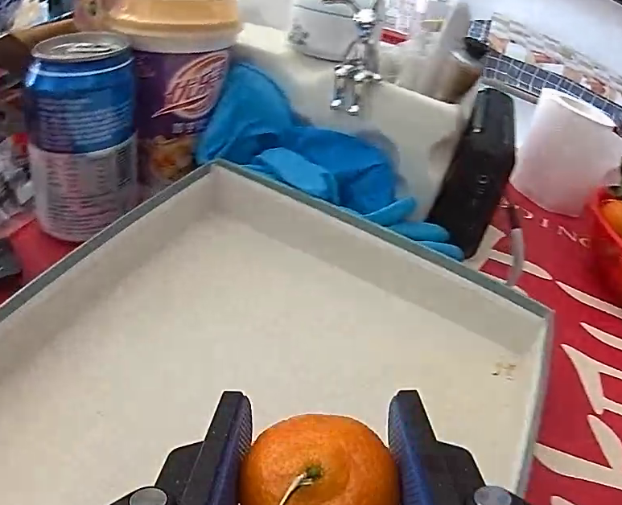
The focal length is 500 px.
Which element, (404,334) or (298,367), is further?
(404,334)

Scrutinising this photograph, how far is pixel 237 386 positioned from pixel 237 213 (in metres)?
0.113

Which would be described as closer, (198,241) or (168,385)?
(168,385)

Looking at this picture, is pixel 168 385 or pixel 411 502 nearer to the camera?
pixel 411 502

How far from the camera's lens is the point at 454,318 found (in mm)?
247

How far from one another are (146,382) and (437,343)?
14.6cm

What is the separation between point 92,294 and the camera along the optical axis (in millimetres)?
220

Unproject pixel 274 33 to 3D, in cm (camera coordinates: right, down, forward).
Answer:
(-2.6, -15.4, 32.3)

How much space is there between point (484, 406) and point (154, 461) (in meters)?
0.153

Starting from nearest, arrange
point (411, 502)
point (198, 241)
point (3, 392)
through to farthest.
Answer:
point (411, 502) < point (3, 392) < point (198, 241)

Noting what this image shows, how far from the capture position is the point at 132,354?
0.207 m

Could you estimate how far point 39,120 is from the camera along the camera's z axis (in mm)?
215

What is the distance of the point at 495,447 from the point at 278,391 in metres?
0.103

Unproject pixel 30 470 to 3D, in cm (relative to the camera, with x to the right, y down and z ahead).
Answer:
(-10.7, 8.1, 15.2)

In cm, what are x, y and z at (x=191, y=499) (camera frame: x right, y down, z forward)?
(-2.1, 4.3, 7.7)

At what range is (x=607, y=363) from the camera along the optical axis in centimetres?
26.8

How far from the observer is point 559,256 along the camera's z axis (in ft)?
1.177

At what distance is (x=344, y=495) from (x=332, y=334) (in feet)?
0.502

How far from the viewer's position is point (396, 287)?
0.834 feet

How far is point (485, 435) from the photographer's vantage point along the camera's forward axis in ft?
0.681

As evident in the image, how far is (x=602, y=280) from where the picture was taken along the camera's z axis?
1.126 feet

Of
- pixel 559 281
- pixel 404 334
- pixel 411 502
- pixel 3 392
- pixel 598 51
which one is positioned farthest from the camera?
pixel 598 51
